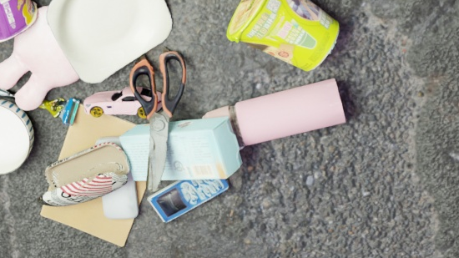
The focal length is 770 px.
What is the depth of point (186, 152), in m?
1.081
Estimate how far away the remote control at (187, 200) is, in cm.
118.4
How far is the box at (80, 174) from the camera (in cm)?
116.5
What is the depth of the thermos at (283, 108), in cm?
111.1
